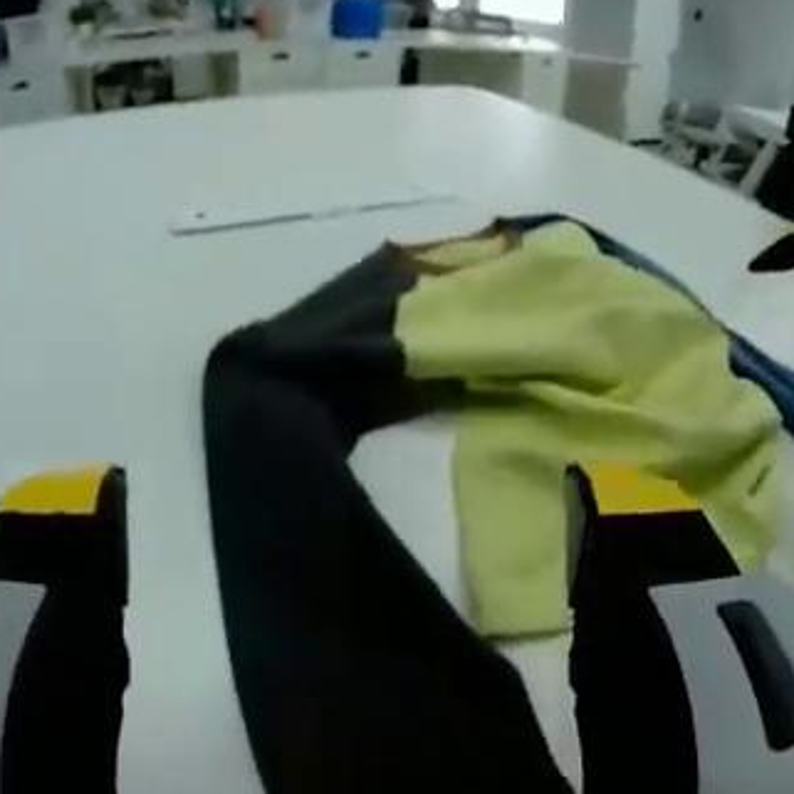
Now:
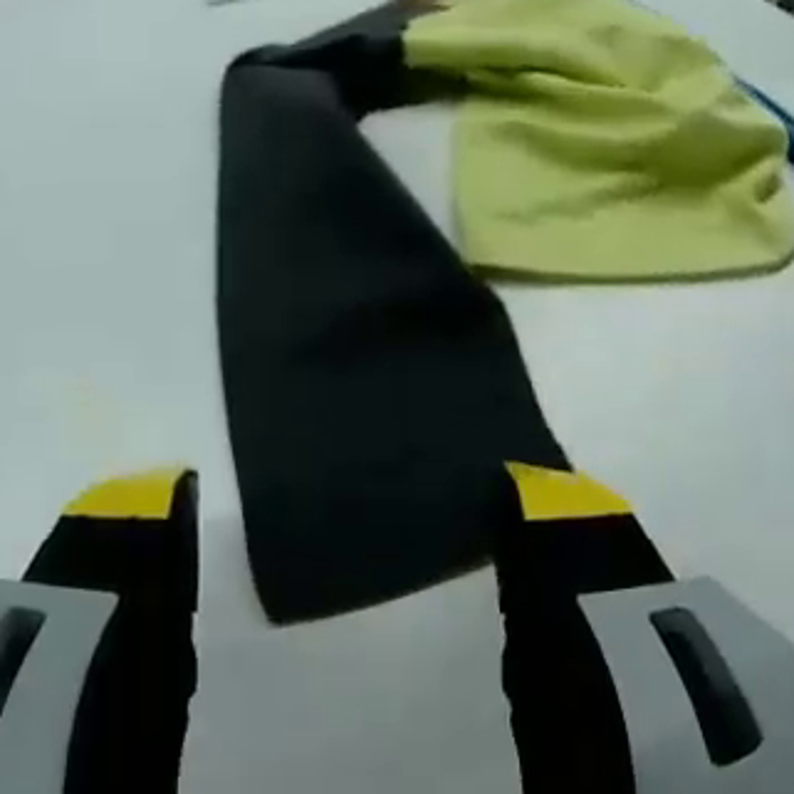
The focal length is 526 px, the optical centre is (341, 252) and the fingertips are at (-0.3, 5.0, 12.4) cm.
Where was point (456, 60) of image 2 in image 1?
[457, 370]
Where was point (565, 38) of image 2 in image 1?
[567, 332]
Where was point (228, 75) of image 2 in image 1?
[211, 369]
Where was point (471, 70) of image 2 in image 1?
[471, 379]
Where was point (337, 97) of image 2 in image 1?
[331, 424]
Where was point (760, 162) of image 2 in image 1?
[754, 452]
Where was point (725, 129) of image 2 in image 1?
[728, 435]
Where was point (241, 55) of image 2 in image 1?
[223, 340]
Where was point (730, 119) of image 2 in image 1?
[734, 424]
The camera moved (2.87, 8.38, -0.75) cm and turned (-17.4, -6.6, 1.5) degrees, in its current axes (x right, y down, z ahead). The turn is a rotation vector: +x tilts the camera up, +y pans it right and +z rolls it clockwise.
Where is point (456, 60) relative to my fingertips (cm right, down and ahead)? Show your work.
Same point in image 1: (457, 370)
Lens distortion: too large to triangulate
Estimated depth ≈ 26.4 cm
Right of the camera ≈ 6.1 cm
Down from the camera ≈ -10.3 cm
Offset = (right, down, depth) - fingertips = (6.1, -10.3, 26.4) - (-0.3, 5.0, 12.4) = (6.4, -15.3, 14.0) cm
If I closed now, would that point be between the fingertips? no
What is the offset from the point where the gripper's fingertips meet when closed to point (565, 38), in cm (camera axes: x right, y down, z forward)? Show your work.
Same point in image 1: (567, 332)
Lens distortion: too large to triangulate
Estimated depth ≈ 26.7 cm
Right of the camera ≈ 12.9 cm
Down from the camera ≈ -12.4 cm
Offset = (right, down, depth) - fingertips = (12.9, -12.4, 26.7) - (-0.3, 5.0, 12.4) = (13.2, -17.4, 14.3) cm
If I closed now, would that point be between the fingertips? no
